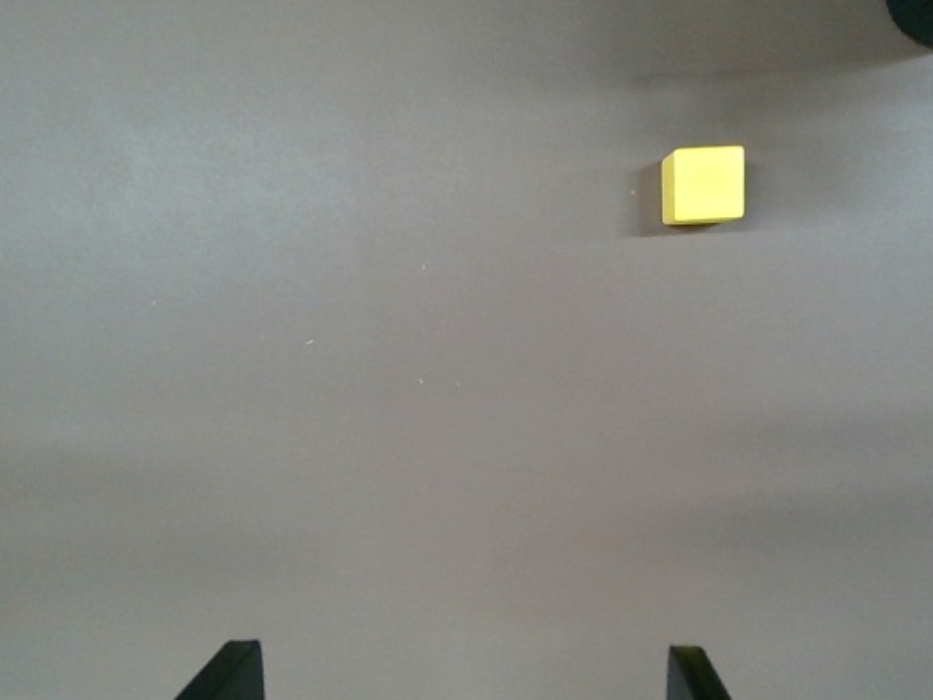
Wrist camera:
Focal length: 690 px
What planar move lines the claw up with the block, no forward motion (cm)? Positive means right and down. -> [14.6, -18.3]
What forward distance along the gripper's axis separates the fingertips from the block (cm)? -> 34.4
